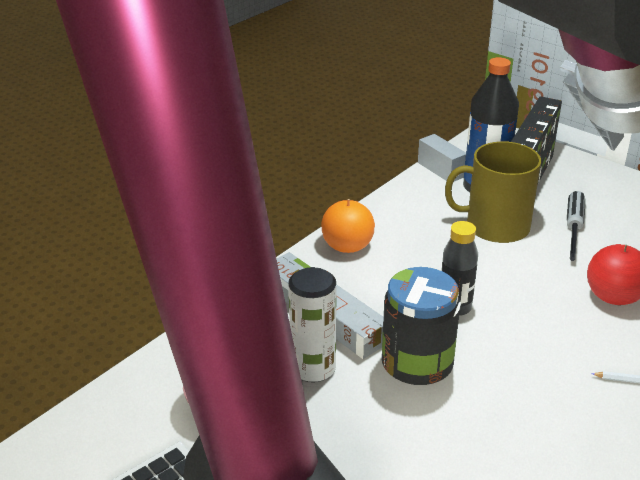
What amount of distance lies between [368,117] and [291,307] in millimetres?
1945

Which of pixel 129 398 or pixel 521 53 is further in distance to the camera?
pixel 521 53

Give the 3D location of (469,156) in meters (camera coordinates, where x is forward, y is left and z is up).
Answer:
(1.364, -0.224, 0.125)

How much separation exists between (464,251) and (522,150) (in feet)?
0.842

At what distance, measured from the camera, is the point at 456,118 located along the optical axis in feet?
9.442

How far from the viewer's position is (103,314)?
2.103m

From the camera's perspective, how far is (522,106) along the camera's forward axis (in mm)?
1541

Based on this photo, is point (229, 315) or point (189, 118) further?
point (229, 315)

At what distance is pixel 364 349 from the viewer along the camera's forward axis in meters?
1.081

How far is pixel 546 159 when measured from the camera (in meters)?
1.425

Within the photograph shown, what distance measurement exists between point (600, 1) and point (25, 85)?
2829mm

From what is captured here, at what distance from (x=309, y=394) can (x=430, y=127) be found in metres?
1.897

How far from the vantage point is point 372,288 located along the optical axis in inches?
47.29

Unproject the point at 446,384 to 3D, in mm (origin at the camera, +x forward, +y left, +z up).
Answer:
(1055, -147, -168)

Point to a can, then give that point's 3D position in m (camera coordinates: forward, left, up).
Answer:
(313,322), at (1.000, 0.007, -0.091)

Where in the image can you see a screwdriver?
(575, 218)

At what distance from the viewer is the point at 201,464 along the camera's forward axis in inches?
29.25

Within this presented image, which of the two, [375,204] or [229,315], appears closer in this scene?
[229,315]

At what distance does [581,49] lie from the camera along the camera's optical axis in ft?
2.055
